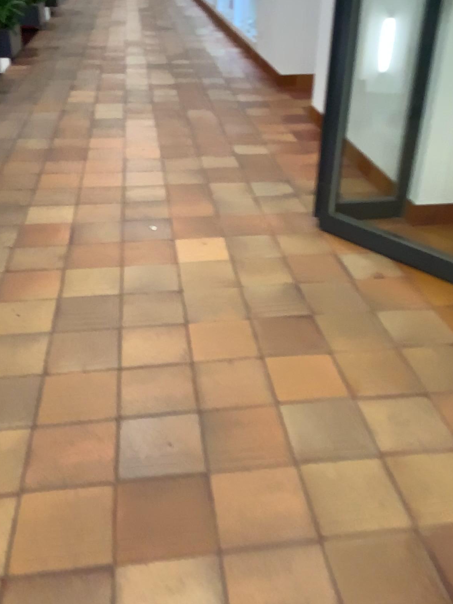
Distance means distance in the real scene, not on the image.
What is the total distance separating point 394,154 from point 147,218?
1479 mm

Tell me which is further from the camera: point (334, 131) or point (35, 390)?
point (334, 131)

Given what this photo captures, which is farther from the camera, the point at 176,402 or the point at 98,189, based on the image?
the point at 98,189

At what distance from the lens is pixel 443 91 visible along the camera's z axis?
281 centimetres

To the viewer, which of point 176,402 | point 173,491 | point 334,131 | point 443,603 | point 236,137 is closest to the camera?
point 443,603

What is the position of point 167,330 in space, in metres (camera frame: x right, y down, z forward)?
(-0.23, 0.11, 2.33)

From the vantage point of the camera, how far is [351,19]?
264 centimetres

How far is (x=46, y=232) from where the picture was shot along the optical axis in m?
3.05

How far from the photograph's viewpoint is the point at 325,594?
1.42 meters

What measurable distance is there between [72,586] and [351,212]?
2.25 metres

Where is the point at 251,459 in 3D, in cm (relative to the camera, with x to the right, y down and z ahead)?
(7, 46, 178)

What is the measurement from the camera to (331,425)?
1.90 m

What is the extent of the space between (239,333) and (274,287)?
368 millimetres

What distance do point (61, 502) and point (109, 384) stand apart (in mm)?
490

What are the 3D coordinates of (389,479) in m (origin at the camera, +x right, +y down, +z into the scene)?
(0.45, 0.49, 1.71)

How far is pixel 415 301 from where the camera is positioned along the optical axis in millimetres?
2508

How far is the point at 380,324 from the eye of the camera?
7.75 ft

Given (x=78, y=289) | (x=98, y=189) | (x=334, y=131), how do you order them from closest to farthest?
(x=78, y=289) → (x=334, y=131) → (x=98, y=189)

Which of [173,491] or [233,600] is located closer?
[233,600]

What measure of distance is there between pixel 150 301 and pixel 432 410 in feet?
3.82

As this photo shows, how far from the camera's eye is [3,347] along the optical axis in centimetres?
222

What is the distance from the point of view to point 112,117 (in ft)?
15.7

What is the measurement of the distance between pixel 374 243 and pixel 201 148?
1765 millimetres
